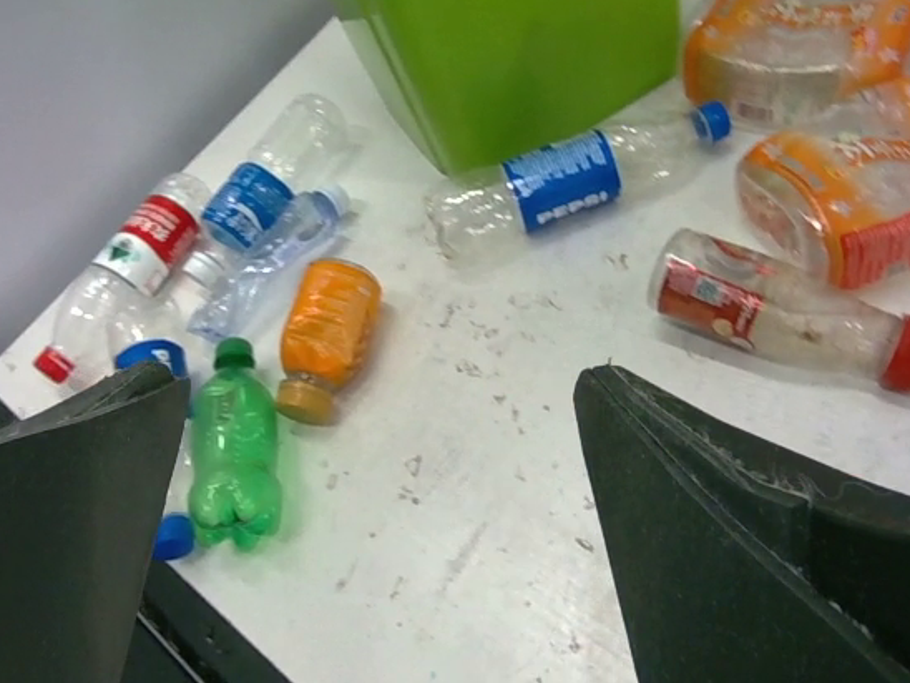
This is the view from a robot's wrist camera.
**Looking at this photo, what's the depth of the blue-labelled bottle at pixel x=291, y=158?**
0.681 m

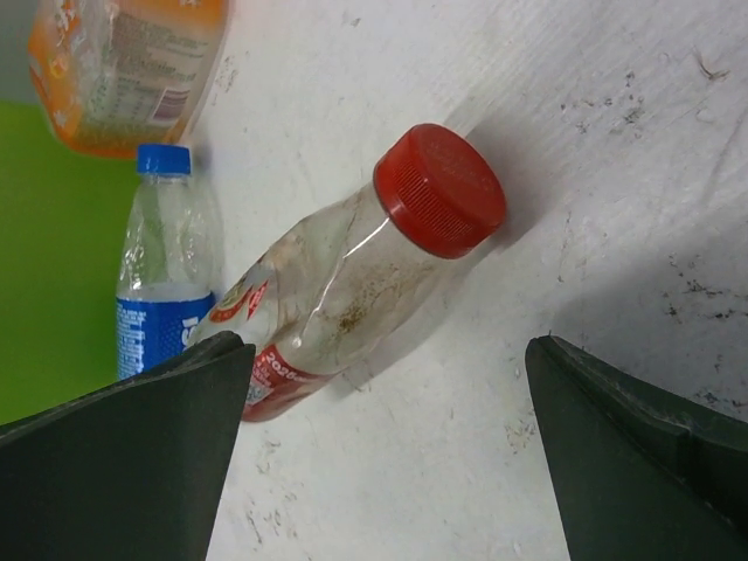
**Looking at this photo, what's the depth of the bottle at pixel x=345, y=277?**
0.166 m

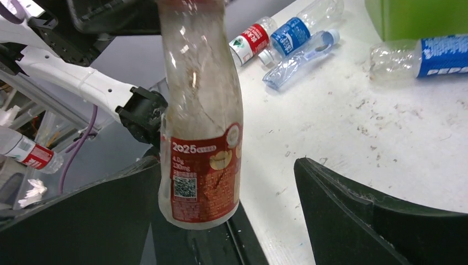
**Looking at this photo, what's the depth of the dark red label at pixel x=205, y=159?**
0.117 m

